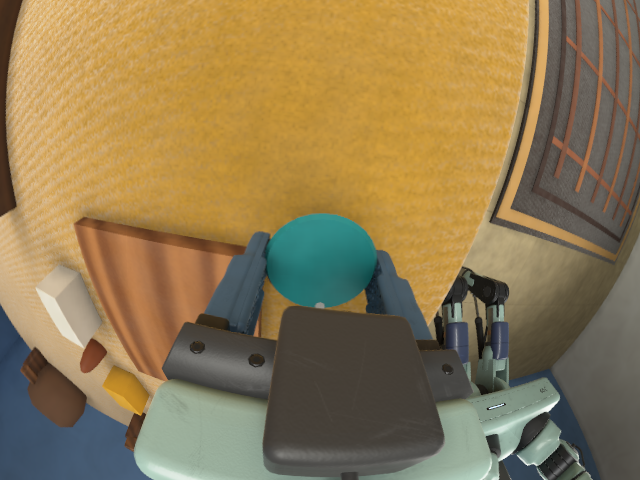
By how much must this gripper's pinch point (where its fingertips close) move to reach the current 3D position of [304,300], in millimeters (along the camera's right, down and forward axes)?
(-9, 25, -7)

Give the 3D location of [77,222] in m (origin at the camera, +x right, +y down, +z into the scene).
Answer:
(-0.259, -0.019, 0.172)

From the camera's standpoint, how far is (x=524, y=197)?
903 mm

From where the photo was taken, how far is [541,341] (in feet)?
5.17

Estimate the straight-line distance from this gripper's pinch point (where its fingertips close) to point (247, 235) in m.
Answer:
0.07

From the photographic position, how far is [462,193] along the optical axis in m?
0.18

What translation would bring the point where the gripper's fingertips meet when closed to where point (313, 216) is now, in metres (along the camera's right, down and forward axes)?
(-0.003, -0.025, -0.032)

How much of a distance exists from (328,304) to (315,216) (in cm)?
6.0

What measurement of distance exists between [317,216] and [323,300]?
0.06 m

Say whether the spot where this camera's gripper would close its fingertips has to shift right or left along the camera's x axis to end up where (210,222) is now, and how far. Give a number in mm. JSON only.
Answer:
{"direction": "left", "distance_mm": 90}

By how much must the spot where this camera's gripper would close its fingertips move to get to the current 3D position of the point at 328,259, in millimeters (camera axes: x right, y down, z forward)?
(5, -2, -23)

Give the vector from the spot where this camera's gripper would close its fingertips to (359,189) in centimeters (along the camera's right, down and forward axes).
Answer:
(2.9, -5.0, 2.0)

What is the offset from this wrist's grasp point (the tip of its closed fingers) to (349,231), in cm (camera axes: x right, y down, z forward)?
(1.6, -1.7, -3.0)

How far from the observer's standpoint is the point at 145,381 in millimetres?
355

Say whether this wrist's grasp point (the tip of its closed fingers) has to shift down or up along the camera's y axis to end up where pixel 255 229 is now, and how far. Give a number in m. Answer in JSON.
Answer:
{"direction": "up", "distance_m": 0.021}

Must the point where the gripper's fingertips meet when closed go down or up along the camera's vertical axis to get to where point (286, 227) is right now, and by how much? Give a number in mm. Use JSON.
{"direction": "up", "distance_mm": 19}

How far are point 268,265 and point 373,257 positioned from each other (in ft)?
0.20

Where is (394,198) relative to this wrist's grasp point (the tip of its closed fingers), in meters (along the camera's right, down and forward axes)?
(0.057, -0.044, 0.023)

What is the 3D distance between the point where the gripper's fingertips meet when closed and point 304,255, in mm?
26

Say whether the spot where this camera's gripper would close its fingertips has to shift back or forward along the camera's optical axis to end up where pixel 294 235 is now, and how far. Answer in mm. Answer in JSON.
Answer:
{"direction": "back", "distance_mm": 30}
